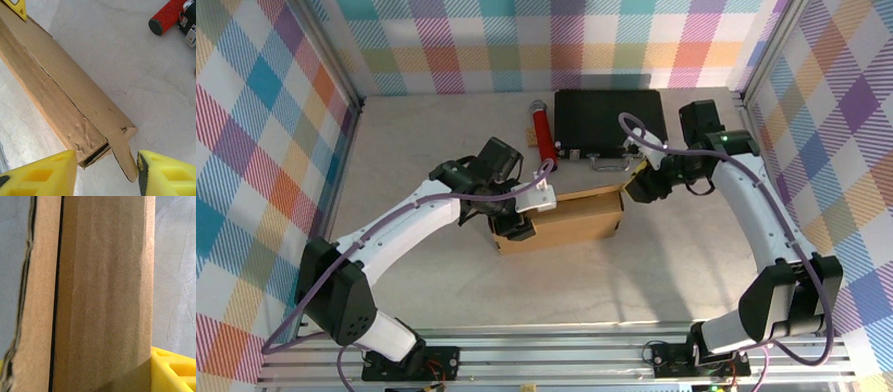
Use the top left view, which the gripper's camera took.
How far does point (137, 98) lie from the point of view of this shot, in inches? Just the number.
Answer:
12.0
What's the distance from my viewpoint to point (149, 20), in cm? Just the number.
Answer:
31.2
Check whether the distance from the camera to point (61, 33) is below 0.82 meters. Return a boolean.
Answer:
True
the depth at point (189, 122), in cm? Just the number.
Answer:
27.4
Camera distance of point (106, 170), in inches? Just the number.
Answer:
11.2
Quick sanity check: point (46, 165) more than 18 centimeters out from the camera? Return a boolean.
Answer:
False
